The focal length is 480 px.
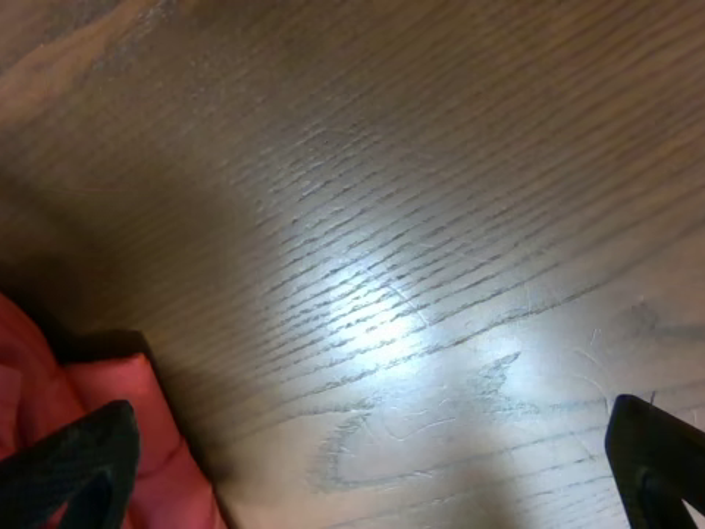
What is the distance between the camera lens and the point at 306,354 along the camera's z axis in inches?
8.56

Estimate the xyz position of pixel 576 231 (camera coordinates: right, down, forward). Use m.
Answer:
(0.087, -0.013, 0.182)

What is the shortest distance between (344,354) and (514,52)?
0.456 feet

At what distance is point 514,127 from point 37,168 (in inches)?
7.21

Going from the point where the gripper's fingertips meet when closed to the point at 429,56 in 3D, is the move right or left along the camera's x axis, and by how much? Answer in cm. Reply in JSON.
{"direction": "right", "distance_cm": 2.3}

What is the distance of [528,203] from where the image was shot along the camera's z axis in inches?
7.04

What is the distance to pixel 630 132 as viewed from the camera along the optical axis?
16.5 centimetres

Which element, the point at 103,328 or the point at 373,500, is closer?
the point at 103,328

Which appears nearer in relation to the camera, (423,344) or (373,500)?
(423,344)

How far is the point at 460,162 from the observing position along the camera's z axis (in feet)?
0.573

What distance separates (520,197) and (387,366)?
9.4cm

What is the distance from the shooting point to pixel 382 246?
0.628 feet

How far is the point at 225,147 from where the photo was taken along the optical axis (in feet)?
0.589

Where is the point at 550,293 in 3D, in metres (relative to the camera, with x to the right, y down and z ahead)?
(0.082, 0.012, 0.194)

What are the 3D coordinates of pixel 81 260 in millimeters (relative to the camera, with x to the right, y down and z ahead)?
(-115, -2, 206)

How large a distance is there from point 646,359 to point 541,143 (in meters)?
0.111

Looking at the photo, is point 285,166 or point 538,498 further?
point 538,498

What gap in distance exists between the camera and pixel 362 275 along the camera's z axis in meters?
0.198

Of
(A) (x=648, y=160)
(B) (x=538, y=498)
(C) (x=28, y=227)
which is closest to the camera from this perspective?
(A) (x=648, y=160)

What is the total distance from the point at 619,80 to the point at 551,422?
0.152 metres

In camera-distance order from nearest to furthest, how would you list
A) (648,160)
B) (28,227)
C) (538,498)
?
(648,160)
(28,227)
(538,498)

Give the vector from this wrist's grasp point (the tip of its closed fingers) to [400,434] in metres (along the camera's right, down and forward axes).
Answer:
(0.020, 0.049, 0.138)

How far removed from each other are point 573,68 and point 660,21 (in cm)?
2.9

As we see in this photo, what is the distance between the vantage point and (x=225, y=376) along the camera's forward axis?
0.744 ft

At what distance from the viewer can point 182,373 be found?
0.228 meters

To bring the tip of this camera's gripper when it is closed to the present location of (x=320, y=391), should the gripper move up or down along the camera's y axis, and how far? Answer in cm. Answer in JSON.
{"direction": "down", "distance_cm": 2.5}

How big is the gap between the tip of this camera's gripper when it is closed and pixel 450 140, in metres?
0.115
